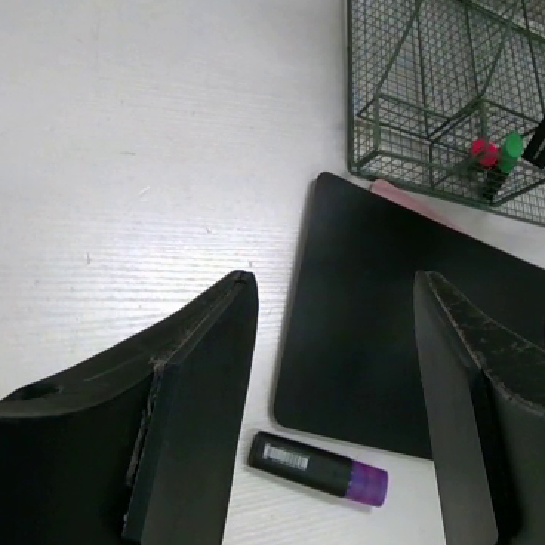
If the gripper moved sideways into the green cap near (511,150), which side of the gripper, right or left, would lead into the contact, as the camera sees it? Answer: Right
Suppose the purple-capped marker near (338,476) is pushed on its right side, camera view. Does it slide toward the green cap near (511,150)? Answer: No
